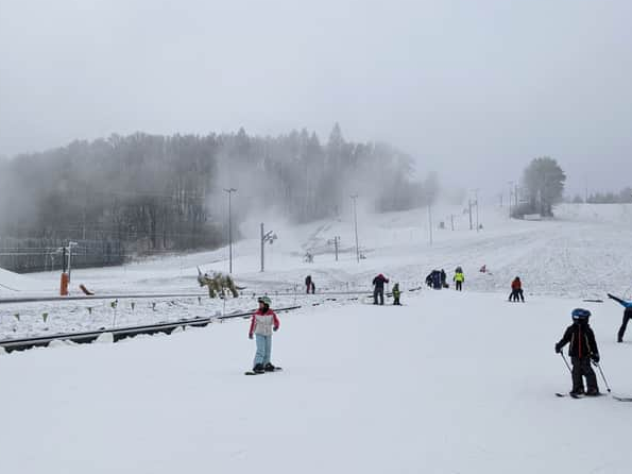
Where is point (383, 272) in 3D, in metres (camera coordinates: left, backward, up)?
(-7.57, -58.72, -3.99)

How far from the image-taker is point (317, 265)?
218ft

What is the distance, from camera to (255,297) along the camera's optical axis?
36.1 meters

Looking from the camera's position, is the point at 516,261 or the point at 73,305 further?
the point at 516,261

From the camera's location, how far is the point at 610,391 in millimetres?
8109

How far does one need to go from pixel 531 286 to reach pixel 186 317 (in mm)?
35116

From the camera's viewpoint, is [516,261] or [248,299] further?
[516,261]

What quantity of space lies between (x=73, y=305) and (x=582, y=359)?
23842mm

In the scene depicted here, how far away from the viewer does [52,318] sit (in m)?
21.9

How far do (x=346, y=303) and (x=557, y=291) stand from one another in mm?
22583

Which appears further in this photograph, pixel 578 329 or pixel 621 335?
pixel 621 335

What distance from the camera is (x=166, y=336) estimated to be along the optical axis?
1659 centimetres

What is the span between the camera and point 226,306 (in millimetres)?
29236

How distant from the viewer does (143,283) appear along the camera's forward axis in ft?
178

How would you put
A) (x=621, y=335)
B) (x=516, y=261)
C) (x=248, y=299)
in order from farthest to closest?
(x=516, y=261), (x=248, y=299), (x=621, y=335)

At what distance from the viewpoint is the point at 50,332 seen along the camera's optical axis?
61.5 feet

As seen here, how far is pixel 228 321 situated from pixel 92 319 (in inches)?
244

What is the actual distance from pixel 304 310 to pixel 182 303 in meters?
7.67

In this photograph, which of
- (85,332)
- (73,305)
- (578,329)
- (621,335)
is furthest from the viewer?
(73,305)

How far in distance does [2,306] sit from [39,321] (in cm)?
440

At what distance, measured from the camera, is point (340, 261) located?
7020 centimetres

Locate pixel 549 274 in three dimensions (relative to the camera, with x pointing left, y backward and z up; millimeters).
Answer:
(-23012, -51874, -3736)

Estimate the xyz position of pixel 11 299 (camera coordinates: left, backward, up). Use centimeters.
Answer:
(1578, -2717, -322)
